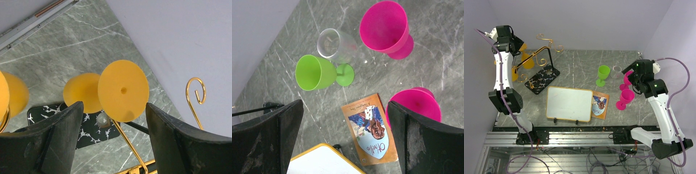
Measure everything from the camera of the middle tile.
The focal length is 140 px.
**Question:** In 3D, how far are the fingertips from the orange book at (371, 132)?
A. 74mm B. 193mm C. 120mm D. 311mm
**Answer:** D.

